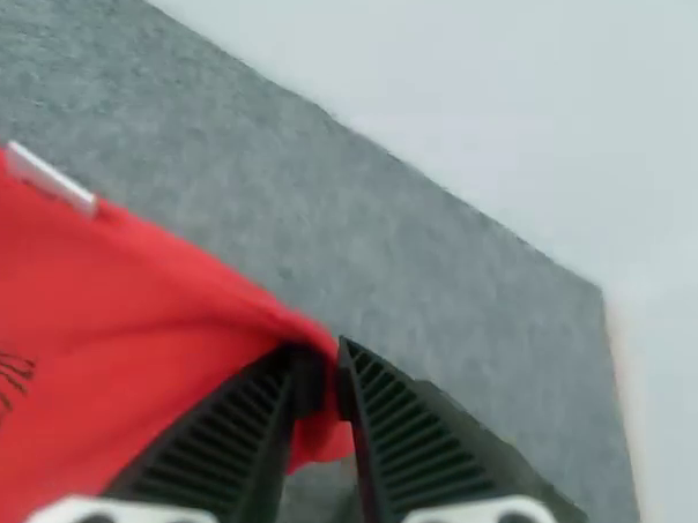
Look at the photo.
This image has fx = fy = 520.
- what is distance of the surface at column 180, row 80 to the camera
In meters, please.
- 0.386 m.
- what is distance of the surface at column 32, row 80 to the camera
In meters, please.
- 0.321 m.
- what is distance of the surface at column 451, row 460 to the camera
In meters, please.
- 0.089 m.
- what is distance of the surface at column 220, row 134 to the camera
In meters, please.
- 0.384 m.
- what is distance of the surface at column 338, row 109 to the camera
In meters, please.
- 0.464 m.
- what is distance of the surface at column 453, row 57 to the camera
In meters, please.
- 0.408 m.
